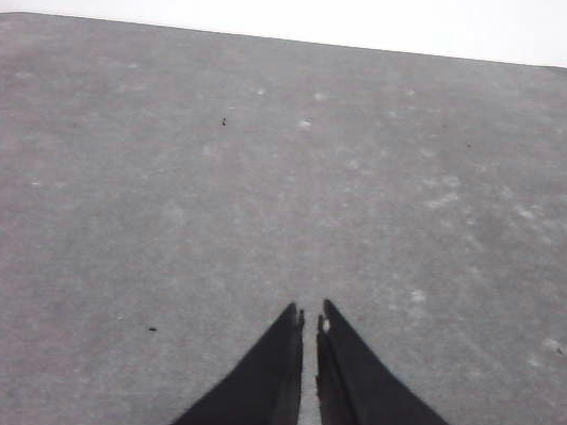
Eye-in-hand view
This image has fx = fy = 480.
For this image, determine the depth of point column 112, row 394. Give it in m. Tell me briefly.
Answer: Maybe 0.23 meters.
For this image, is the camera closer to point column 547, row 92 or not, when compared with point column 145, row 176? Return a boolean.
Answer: false
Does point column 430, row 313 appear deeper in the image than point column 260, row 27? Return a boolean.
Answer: false
